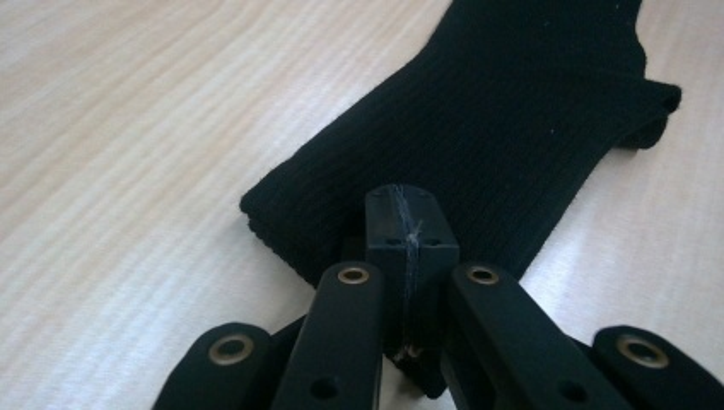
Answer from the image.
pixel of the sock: (478, 128)
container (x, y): Container not visible.
